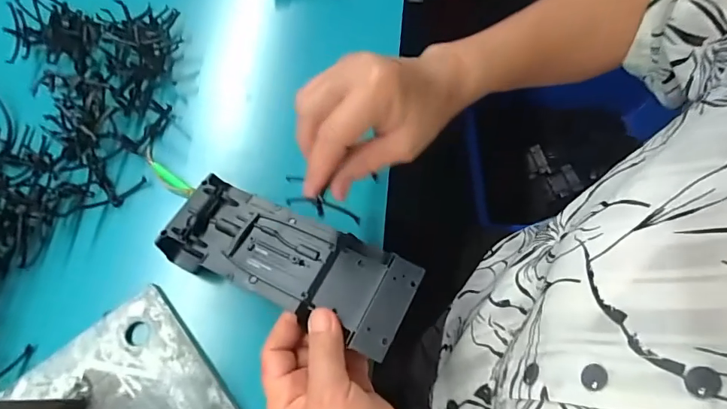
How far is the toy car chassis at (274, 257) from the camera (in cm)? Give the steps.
Opposite edges: (180, 208), (404, 318)
True size: about 18.7 cm
Apparent size = sqrt((404 - 180)^2 + (318 - 208)^2) = 250 px
Focal length: about 430 px
Depth = focal length * true size / apparent size = 430 * 18.7 / 250 = 32.2 cm
